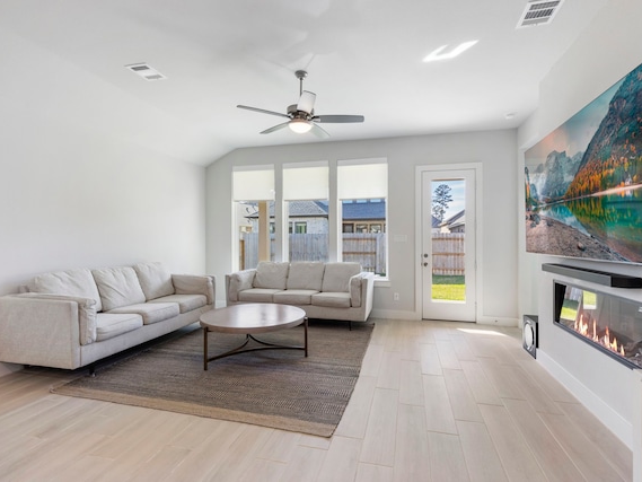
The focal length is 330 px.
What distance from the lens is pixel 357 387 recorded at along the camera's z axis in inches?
111

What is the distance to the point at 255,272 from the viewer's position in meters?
5.50

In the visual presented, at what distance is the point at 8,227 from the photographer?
10.2 ft

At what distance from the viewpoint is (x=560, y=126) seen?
266 centimetres

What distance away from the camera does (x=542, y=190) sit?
9.86ft

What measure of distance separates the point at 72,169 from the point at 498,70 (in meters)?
4.66

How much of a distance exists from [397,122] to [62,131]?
4068mm

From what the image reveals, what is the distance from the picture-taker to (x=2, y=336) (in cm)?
297

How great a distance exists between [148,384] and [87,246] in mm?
2065

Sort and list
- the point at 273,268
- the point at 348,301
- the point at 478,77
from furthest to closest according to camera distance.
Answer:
the point at 273,268 > the point at 348,301 > the point at 478,77

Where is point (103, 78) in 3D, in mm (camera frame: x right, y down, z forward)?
(-2224, -1659, 3367)

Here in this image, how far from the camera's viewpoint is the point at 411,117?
4.46 meters

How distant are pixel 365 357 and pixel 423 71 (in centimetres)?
298

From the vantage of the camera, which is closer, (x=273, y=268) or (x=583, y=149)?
(x=583, y=149)

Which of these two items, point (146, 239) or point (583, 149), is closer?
point (583, 149)

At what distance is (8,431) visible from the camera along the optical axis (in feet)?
7.10

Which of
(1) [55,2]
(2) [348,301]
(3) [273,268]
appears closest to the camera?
(1) [55,2]

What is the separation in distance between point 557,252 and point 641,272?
2.70ft

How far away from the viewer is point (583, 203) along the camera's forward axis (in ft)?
7.60

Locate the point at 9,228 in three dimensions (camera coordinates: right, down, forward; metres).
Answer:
(-2.95, -0.12, 3.12)

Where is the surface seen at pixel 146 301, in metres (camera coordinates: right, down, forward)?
(-2.25, 0.79, 4.25)

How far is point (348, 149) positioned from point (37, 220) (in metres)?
4.17
